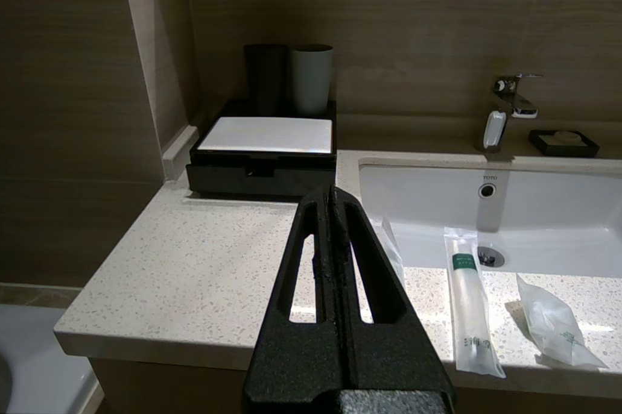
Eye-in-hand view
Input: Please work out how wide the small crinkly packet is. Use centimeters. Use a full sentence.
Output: The physical width of the small crinkly packet comes out to 4.4 centimeters.
